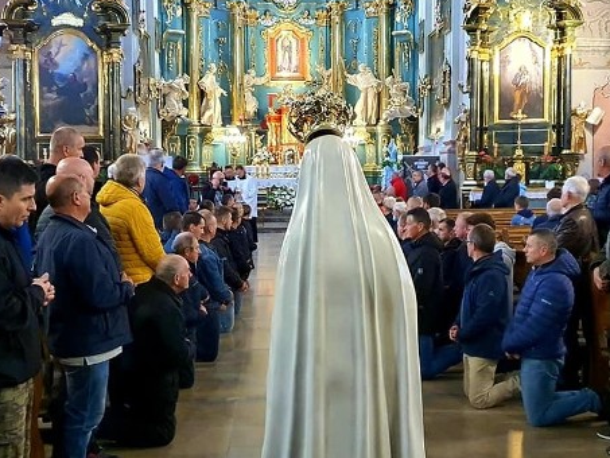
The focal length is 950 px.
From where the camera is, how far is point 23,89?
59.9 feet

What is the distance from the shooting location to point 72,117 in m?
18.3

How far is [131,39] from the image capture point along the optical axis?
2037 centimetres

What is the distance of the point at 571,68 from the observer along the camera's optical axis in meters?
18.1

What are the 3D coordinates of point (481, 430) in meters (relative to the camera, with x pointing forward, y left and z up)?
(6.28, -1.18, -1.34)

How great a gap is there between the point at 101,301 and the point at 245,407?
255 cm

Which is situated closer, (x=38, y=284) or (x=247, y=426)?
(x=38, y=284)

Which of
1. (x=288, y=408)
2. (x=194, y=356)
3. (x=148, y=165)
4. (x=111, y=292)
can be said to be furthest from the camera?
(x=148, y=165)

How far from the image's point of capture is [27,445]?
4136mm

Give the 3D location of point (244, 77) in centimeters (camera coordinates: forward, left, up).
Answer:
(2885, 183, 459)

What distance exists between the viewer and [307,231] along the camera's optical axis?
2645 millimetres

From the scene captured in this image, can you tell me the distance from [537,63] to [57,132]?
13661 mm

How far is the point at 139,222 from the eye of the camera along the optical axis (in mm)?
6036

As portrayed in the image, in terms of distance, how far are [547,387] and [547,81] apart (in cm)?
1290

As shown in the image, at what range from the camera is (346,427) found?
2597mm

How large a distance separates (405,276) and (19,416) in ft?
6.88

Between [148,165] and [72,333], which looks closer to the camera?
[72,333]

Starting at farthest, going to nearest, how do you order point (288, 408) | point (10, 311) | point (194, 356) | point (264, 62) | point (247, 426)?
point (264, 62) → point (194, 356) → point (247, 426) → point (10, 311) → point (288, 408)

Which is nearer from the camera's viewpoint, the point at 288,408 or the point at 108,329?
the point at 288,408

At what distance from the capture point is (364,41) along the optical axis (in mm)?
28740

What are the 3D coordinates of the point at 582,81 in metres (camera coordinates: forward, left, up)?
(18.71, -5.51, 2.93)

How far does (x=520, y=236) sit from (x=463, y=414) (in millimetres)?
3208

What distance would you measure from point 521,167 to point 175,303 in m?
13.1
